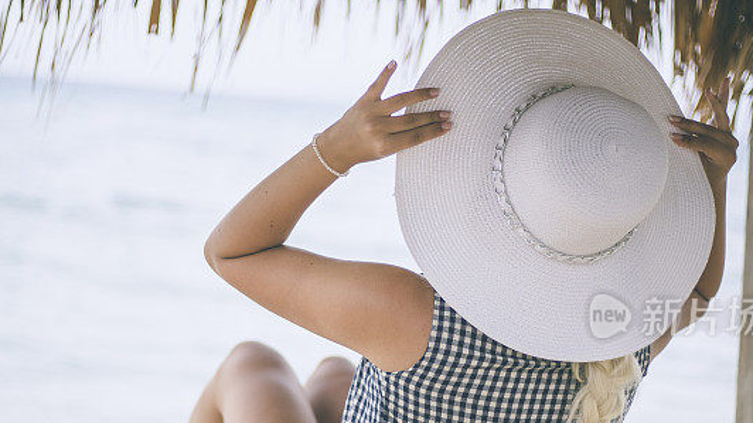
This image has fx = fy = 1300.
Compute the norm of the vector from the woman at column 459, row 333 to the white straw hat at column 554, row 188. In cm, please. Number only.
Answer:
22
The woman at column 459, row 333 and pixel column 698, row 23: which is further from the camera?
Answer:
pixel column 698, row 23
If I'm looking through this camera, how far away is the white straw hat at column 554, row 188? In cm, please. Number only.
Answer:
154
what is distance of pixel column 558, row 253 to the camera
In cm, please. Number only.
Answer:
161
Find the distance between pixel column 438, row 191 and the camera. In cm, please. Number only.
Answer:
163
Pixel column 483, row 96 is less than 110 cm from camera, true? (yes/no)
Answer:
No
